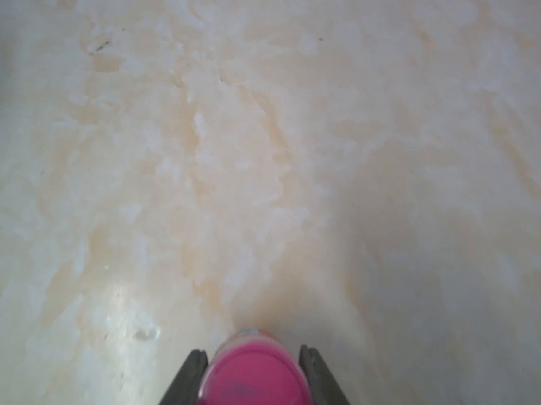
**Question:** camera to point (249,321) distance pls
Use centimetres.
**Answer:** 12.3 centimetres

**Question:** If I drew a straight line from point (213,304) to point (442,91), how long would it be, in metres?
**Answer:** 0.186 metres

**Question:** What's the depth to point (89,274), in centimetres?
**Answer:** 12.3 centimetres

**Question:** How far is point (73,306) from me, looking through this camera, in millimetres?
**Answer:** 118 millimetres

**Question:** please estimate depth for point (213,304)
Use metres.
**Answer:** 0.124 metres

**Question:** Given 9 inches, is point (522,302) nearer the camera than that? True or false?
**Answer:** true

